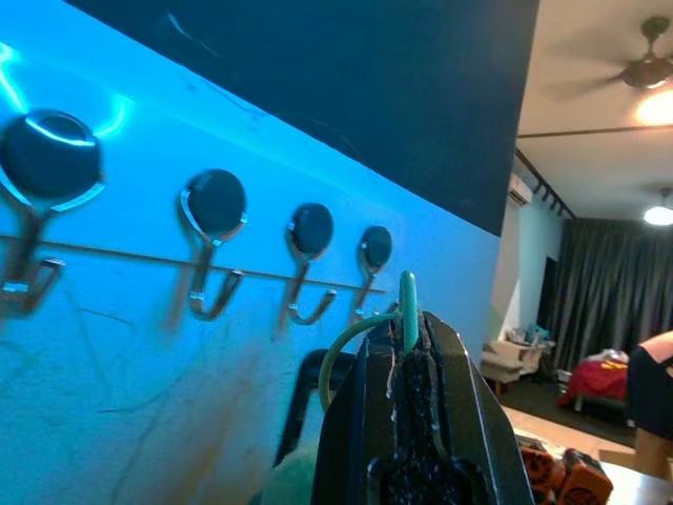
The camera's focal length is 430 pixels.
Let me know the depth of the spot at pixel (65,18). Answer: ~96 millimeters.
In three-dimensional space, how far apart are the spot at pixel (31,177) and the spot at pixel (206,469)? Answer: ~104 millimeters.
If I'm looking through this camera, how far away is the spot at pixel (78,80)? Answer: ~96 millimeters.
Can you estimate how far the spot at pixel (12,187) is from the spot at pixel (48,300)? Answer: ~26 millimeters.
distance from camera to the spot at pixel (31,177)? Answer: ~90 millimeters.
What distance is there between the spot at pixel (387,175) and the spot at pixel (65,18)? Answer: ~134 millimeters.
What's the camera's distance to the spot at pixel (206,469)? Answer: ~141 millimeters.
